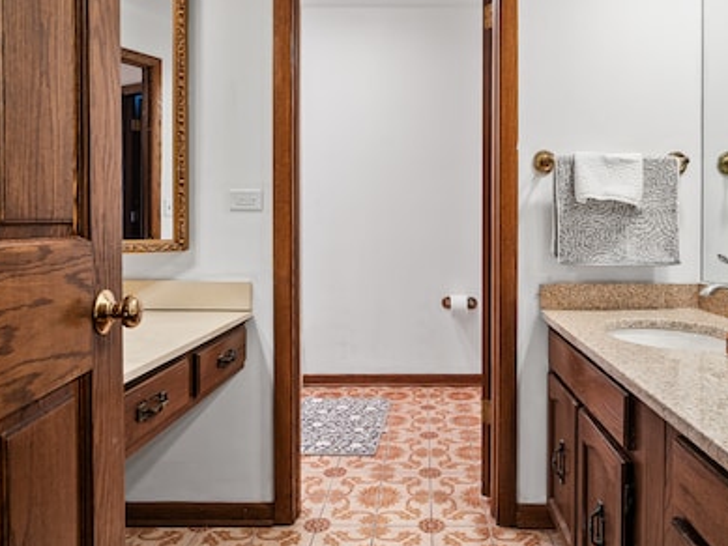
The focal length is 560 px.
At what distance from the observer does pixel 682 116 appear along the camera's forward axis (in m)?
1.79

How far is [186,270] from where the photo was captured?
2065 mm

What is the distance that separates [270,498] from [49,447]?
1.44 m

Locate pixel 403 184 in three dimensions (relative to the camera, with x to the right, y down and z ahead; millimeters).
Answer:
(262, -567, 3471)

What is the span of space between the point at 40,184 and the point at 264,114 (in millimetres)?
1309

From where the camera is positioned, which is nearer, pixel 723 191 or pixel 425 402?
pixel 723 191

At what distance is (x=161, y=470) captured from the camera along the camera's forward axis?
2113mm

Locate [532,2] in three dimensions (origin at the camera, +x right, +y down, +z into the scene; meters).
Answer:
(0.58, -0.93, 1.80)

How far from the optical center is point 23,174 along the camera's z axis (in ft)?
2.27

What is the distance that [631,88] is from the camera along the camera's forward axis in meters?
1.80

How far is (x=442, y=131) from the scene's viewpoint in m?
3.41

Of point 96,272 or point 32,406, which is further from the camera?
point 96,272

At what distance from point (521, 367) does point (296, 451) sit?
87 cm

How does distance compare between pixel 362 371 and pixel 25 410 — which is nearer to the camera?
pixel 25 410

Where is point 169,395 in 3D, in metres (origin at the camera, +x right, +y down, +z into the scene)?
(-0.50, 0.31, 1.54)

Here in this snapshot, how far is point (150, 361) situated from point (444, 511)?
124 cm

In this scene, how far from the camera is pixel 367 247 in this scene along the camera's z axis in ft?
11.6

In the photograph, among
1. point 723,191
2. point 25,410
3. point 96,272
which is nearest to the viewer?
point 25,410

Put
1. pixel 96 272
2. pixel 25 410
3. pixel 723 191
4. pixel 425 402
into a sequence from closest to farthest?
pixel 25 410
pixel 96 272
pixel 723 191
pixel 425 402

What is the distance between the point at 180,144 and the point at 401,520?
5.04ft

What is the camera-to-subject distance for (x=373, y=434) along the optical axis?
283 centimetres

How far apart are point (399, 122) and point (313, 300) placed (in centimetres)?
125

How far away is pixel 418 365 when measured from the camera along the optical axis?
3575 millimetres
